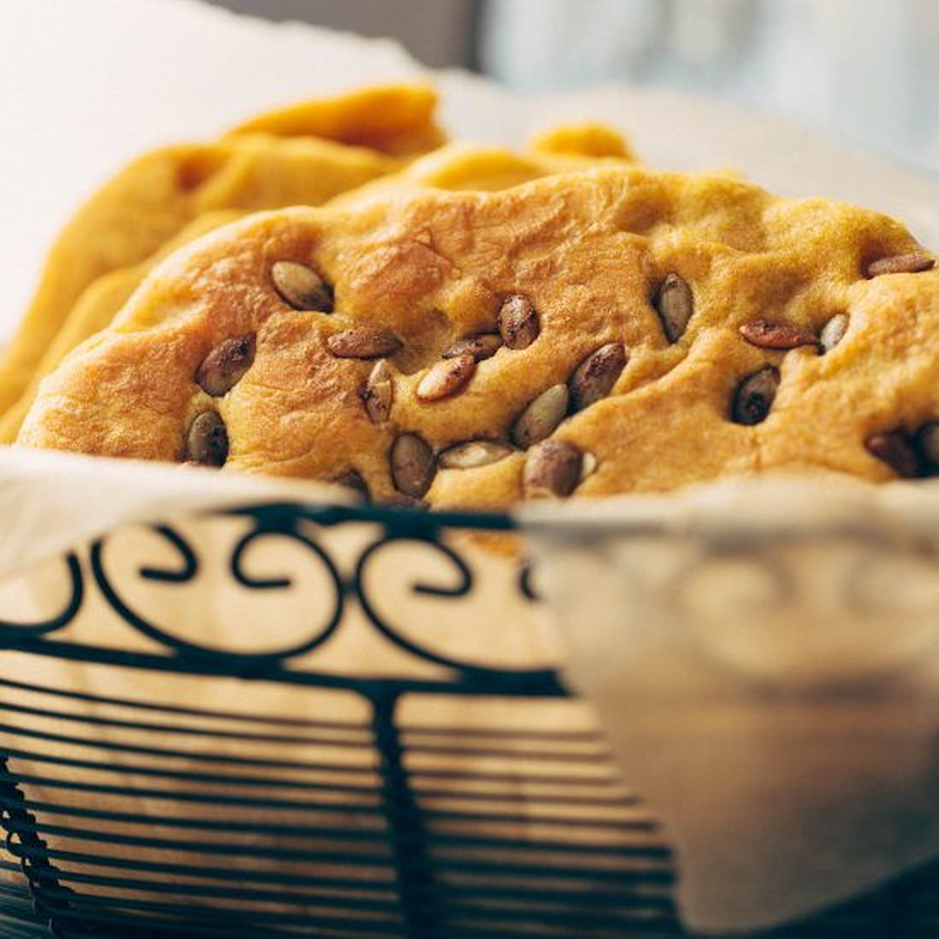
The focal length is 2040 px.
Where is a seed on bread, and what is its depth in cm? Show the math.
Position in the image: (364, 344)
Edge pixels: (326, 344), (400, 342)
Apparent size = √((400 - 326)² + (344 - 342)²) = 74 px
Real size ≈ 1.1 cm
Distance = focal length · real size / apparent size = 2040 · 1.1 / 74 = 30.3 cm
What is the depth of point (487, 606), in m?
0.26
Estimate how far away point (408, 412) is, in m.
0.31
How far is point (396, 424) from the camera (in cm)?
31.4
